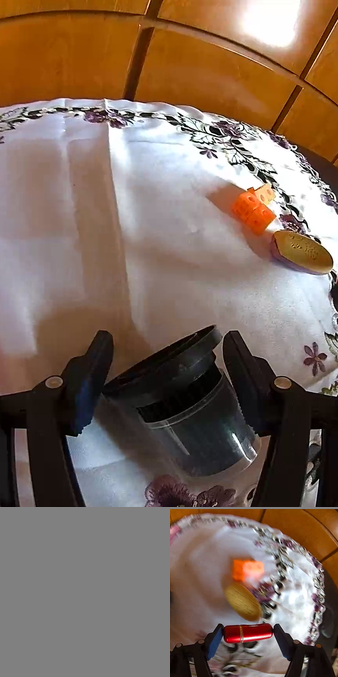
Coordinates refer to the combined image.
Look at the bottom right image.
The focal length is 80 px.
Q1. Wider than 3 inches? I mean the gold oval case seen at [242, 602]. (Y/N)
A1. N

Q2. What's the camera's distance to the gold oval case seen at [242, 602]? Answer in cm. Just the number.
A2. 13.7

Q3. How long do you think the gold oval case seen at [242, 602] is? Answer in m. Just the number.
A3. 0.081

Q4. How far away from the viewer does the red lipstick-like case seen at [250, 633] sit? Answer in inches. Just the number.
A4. 3.8

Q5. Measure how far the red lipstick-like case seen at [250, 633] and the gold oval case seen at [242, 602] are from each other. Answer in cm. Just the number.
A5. 5.6

